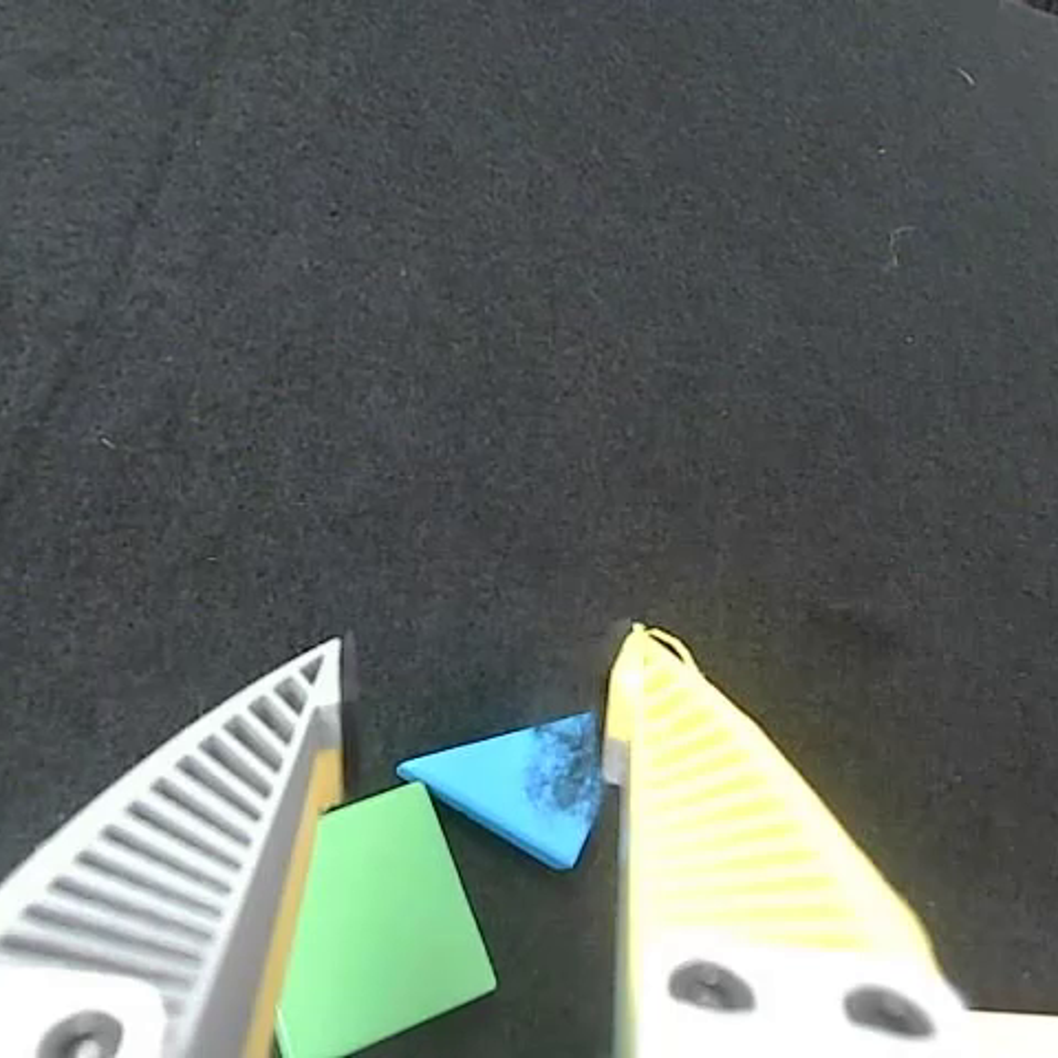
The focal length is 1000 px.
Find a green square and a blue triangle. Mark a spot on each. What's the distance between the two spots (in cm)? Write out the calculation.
Green square: at (378, 937), depth ≈ 15.9 cm
Blue triangle: at (510, 787), depth ≈ 17.6 cm
Offset in the image plane ≈ 3.0 cm
Depth offset = 17.6 - 15.9 = 1.7 cm
Distance = √(offset in the image plane² + depth offset²) = √(3.0² + 1.7²) = 3.4 cm
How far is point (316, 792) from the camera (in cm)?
11.4
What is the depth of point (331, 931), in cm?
15.8
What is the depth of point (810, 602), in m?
0.21
